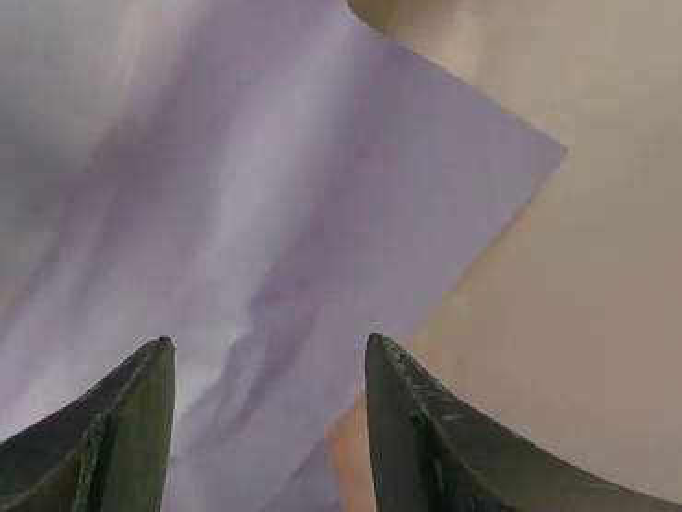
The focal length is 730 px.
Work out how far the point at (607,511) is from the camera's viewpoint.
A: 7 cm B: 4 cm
A

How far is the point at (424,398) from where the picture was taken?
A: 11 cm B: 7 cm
A

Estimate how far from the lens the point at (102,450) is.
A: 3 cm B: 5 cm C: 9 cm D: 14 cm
C

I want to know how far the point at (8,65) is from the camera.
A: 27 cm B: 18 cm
B

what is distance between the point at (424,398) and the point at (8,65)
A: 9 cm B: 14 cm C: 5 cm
B

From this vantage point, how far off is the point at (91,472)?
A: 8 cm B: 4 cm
A

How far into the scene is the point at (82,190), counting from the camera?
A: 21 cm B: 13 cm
A

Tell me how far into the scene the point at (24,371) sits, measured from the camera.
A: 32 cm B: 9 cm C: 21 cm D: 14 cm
C

